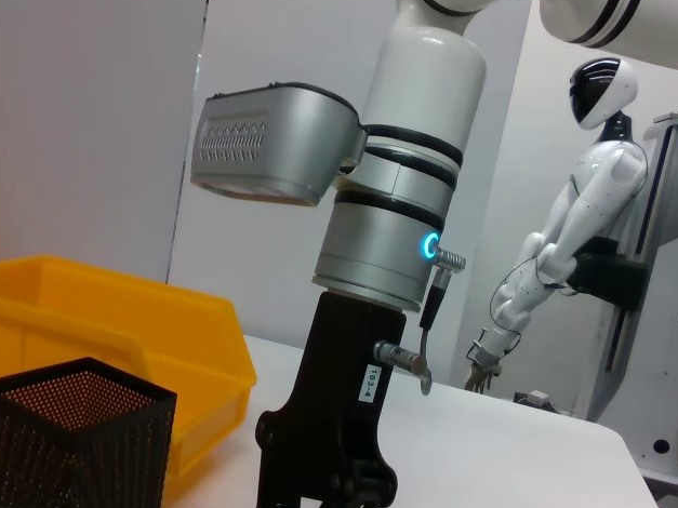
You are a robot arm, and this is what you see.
From the look of it, the point at (665, 397) is 1.97 m from the camera.
How much farther the point at (580, 268) is than the point at (170, 342) from the camera: 1.40 m.
In camera coordinates, the point at (13, 51) has a depth of 0.55 m.
Looking through the camera, the point at (239, 486) is about 0.49 m away.
Given the point at (83, 313) and the point at (539, 382), the farther one from the lens is the point at (539, 382).
